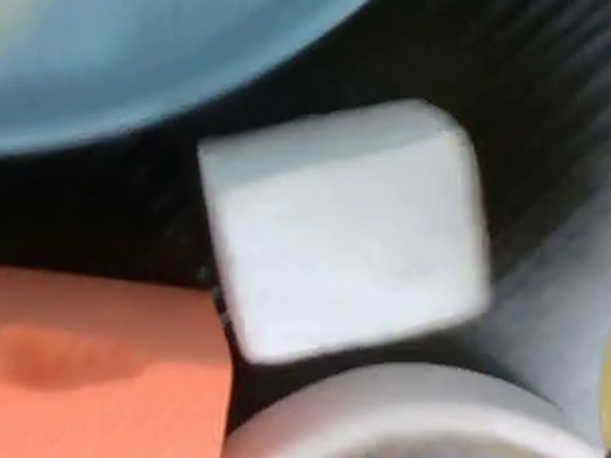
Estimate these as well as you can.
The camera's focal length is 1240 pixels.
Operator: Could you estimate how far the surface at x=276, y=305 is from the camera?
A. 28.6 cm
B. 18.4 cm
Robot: B
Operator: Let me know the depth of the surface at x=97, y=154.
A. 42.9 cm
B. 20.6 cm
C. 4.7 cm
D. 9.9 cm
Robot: B
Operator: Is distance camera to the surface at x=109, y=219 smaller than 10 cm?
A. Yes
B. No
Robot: B
